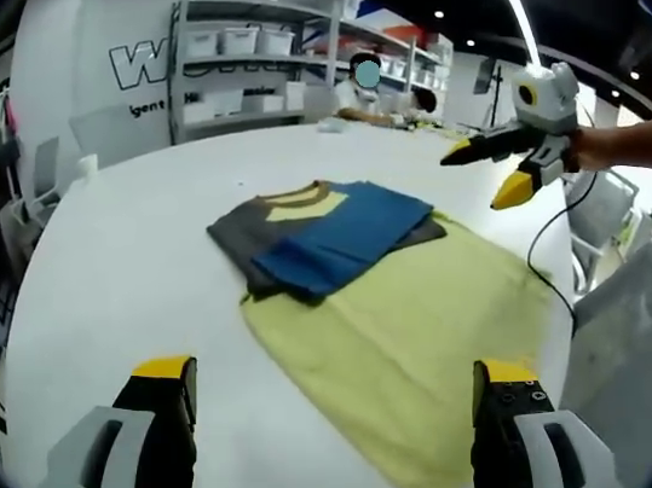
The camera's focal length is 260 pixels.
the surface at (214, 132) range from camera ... 222.2 centimetres.
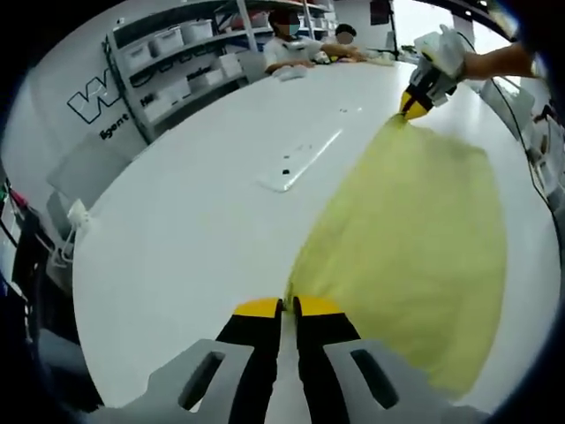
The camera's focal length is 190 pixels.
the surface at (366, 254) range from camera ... 13.7 centimetres.
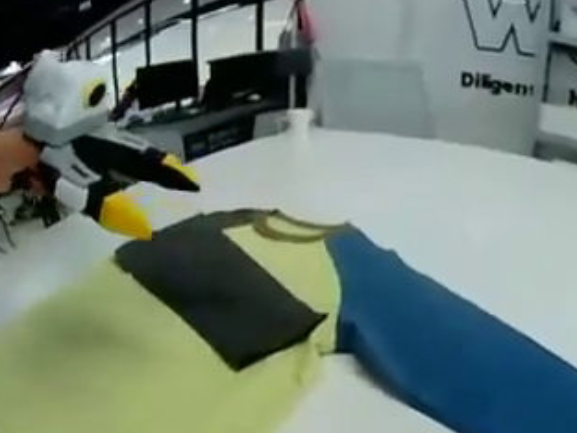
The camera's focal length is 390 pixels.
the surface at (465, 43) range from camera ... 230.2 centimetres.
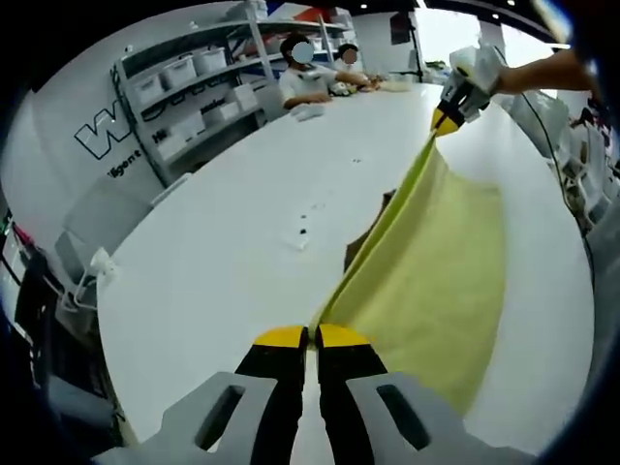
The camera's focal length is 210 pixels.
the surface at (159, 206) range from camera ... 55.6 centimetres.
